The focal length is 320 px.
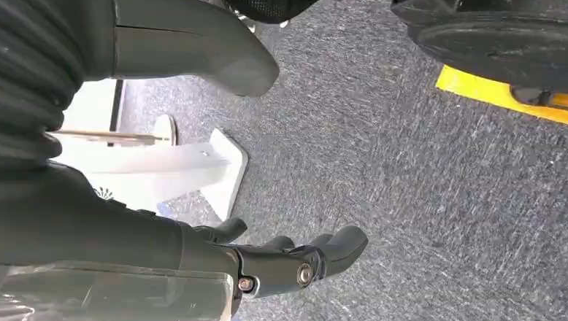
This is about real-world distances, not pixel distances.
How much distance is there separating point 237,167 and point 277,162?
0.275m

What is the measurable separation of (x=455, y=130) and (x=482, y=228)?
0.746 ft

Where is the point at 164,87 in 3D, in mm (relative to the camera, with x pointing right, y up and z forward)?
(-902, 549, 2363)

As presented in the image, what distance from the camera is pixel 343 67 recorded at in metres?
1.004

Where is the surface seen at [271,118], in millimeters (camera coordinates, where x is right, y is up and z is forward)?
(-50, 173, 1301)

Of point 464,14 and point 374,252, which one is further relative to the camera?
point 374,252

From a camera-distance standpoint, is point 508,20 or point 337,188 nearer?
point 508,20

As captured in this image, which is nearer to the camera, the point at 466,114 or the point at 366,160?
the point at 466,114

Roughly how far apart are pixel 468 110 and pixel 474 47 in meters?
0.666

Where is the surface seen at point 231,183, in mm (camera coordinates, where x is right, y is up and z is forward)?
(-248, -109, 1498)

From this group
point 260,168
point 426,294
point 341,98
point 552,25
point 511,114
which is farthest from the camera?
point 260,168

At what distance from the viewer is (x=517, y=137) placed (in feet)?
2.112

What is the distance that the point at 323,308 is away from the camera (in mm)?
1088

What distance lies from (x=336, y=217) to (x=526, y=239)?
1.660 feet

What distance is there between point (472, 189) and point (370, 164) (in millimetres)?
280

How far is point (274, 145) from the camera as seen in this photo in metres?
1.283

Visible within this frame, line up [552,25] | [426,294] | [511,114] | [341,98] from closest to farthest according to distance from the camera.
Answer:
[552,25] < [511,114] < [426,294] < [341,98]

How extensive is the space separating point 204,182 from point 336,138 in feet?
2.245

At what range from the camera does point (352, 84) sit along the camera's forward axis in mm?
977

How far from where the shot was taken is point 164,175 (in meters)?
1.261

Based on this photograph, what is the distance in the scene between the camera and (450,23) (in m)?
0.136

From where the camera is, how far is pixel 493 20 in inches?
4.80

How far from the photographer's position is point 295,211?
3.898 feet
